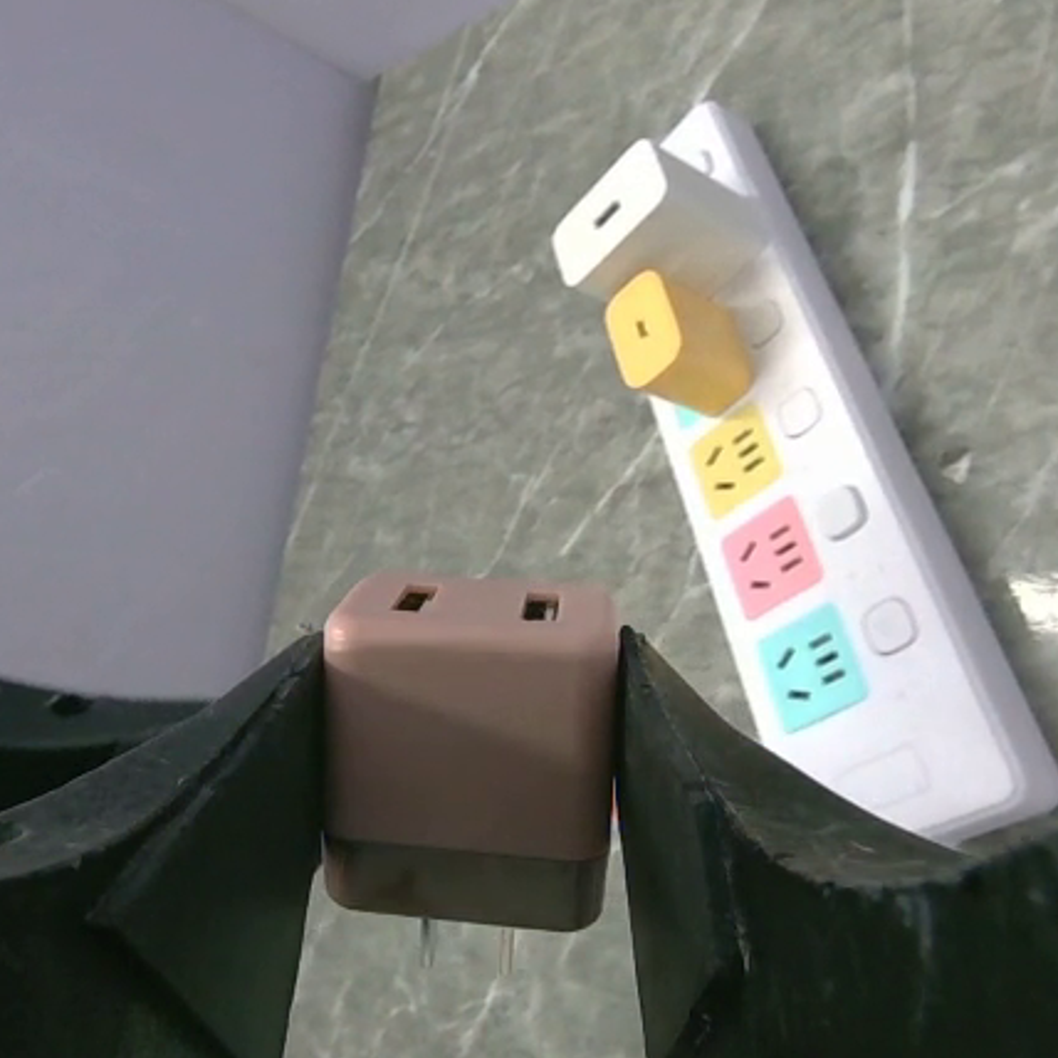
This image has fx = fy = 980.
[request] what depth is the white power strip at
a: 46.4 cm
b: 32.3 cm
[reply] b
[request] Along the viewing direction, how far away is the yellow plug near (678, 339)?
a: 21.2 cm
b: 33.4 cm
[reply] b
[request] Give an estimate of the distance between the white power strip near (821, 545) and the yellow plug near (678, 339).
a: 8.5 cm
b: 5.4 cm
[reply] a
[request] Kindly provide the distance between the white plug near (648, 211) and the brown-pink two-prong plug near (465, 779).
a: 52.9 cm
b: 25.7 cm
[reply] b
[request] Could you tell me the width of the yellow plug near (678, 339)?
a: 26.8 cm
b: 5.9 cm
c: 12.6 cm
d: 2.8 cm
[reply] b
